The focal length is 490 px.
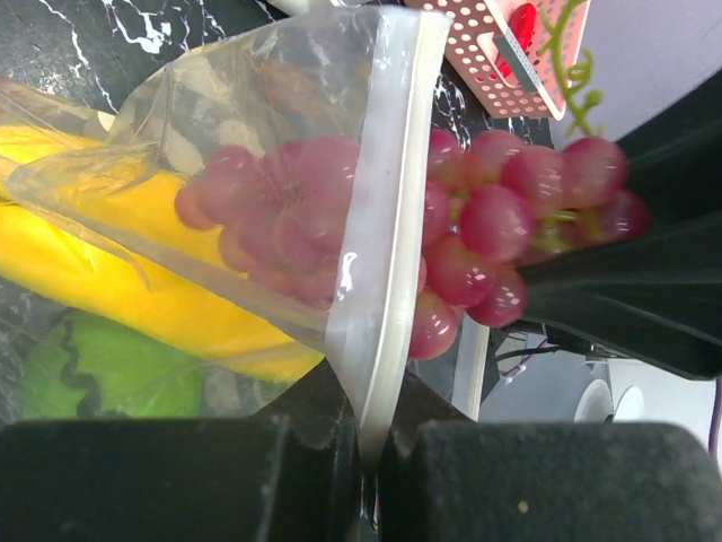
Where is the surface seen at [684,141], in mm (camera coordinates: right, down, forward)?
(84, -34, 124)

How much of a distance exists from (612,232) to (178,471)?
0.417 ft

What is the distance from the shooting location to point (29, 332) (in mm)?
246

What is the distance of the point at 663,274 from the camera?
0.118 meters

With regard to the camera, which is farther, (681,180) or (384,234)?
(681,180)

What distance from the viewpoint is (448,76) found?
50.6cm

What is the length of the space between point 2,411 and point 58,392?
0.027 metres

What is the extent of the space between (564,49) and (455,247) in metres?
0.533

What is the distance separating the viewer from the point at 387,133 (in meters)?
0.105

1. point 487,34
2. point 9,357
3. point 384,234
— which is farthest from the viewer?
point 487,34

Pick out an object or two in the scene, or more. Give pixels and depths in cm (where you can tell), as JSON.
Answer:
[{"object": "yellow banana", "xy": [73, 265]}, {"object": "green fruit", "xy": [119, 373], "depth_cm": 24.9}, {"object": "zipper", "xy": [392, 226], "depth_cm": 9.6}, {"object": "grapes", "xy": [491, 220], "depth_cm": 11.6}]

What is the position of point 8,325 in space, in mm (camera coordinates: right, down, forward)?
(-173, 27, 242)

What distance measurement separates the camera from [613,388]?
99.2 cm

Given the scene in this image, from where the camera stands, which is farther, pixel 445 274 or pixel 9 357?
pixel 9 357

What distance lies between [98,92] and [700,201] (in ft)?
0.947

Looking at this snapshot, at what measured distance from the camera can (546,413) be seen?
0.766 m

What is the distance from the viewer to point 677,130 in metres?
0.126

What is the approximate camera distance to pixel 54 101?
25.4 cm
